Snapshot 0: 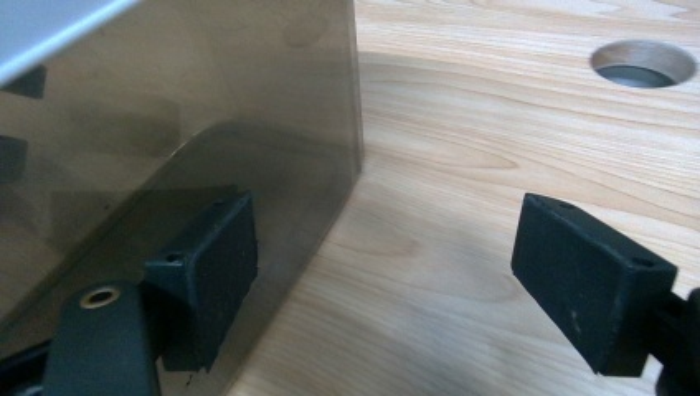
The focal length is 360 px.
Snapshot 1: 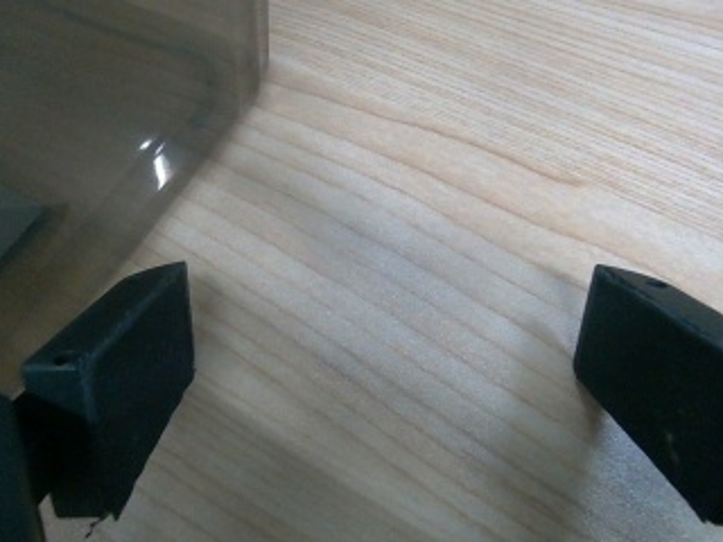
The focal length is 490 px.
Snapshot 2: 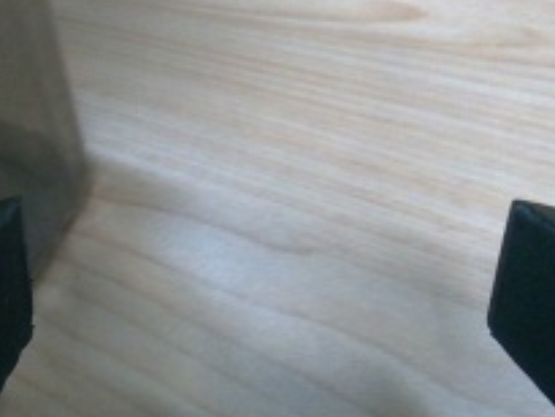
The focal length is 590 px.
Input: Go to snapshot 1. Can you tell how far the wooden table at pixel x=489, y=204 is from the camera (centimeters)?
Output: I'd estimate 12.2 centimetres.
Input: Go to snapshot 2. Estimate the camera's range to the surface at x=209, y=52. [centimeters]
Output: Estimated at 18.2 centimetres.
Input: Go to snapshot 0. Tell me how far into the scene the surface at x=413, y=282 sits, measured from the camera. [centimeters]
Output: The camera is 14.5 centimetres from the surface at x=413, y=282.
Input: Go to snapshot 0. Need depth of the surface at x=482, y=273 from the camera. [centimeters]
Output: Around 14.2 centimetres.
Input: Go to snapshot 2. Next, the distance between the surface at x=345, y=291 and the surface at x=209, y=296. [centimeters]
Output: About 3.1 centimetres apart.
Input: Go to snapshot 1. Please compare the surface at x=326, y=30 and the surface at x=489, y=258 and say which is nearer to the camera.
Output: The surface at x=489, y=258 is in front.
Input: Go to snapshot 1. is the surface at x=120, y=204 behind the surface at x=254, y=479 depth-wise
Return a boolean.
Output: true
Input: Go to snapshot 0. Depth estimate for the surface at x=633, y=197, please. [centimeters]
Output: Maybe 15.1 centimetres.
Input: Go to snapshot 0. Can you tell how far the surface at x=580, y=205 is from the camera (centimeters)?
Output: 15.3 centimetres.
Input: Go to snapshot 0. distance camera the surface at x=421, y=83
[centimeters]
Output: Its depth is about 23.0 centimetres.
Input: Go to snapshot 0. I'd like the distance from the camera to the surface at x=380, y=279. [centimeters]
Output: 14.9 centimetres.
